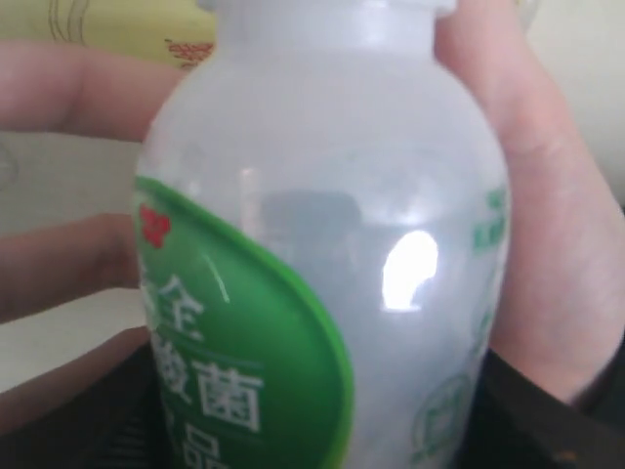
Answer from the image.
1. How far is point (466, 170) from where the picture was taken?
Depth: 70 millimetres.
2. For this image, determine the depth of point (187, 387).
I'd estimate 72 millimetres.
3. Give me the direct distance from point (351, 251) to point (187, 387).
33 millimetres
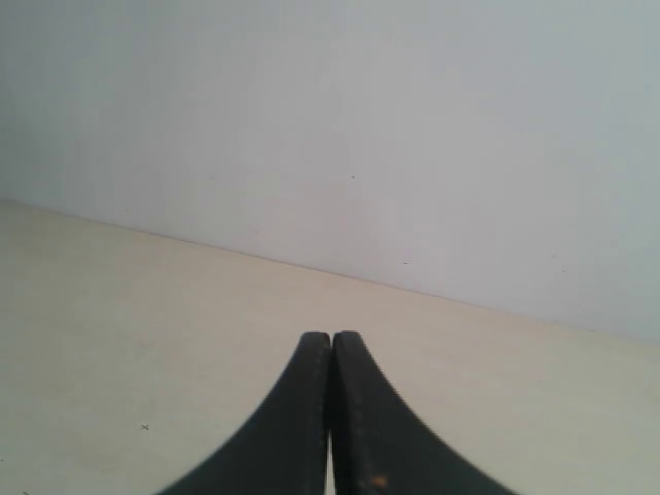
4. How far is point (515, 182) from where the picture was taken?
Depth: 670 millimetres.
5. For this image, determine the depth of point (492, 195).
I'd estimate 686 millimetres.
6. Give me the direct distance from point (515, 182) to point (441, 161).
98 millimetres
